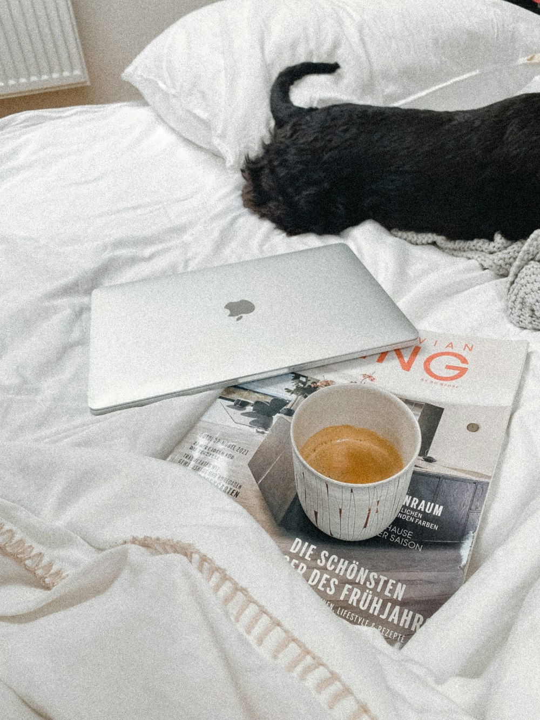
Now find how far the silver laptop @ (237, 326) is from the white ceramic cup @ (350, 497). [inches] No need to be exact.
Straight line: 10 inches.

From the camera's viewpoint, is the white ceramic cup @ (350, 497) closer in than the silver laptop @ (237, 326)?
Yes.

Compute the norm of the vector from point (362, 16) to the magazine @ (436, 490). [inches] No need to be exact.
It comes to 28 inches.

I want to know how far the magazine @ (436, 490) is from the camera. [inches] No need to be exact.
About 23 inches.

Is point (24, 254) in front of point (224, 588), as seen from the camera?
No.

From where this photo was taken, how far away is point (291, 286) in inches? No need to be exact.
I'd say 30 inches.

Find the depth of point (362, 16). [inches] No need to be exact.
About 41 inches from the camera.

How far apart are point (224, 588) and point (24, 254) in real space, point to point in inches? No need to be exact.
Looks like 20 inches.

